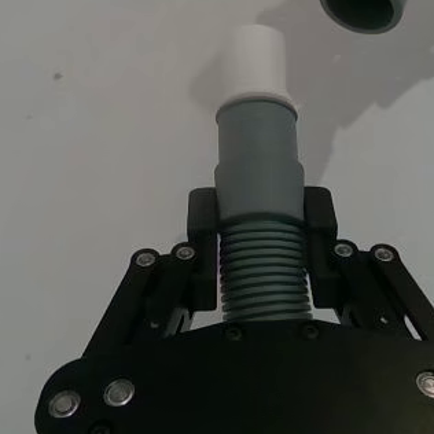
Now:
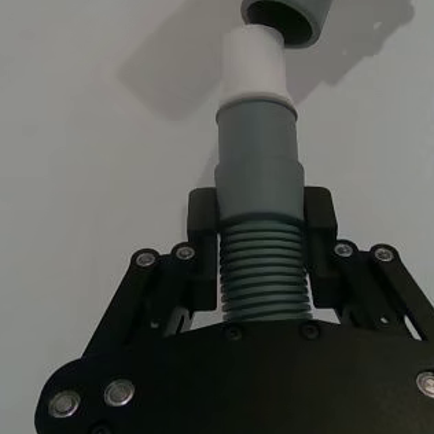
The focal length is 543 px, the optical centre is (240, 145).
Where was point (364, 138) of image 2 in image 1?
[414, 159]
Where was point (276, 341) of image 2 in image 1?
on the gripper
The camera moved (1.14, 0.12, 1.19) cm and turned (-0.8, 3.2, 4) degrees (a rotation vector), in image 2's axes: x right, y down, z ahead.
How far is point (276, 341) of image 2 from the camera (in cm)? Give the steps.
Match in image 1: it moves with the camera, so can't triangulate
Estimated depth ≈ 11.0 cm
